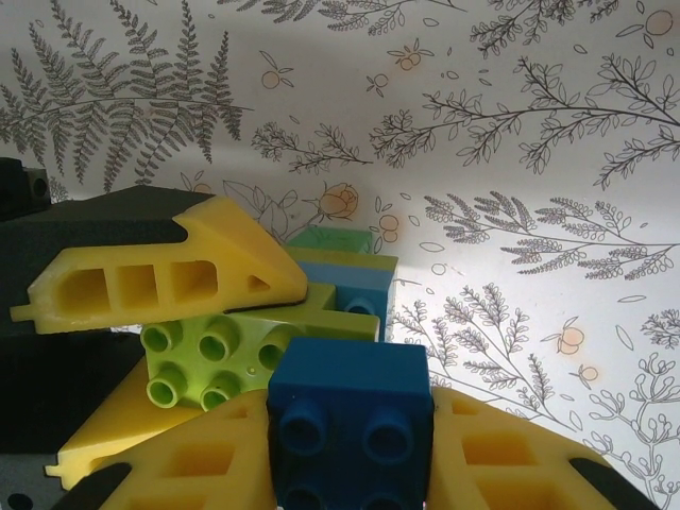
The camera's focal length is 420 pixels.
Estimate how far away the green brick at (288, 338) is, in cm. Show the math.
True span ≈ 6.4 cm
Edges: (149, 374), (374, 316)
Span in the image = √((374 − 149)² + (374 − 316)²) = 232 px
Distance = focal length × true span / span in the image = 420 × 6.4 / 232 = 11.6 cm
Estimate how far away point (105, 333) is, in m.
0.154
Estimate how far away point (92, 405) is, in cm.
11.8
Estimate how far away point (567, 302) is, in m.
0.189
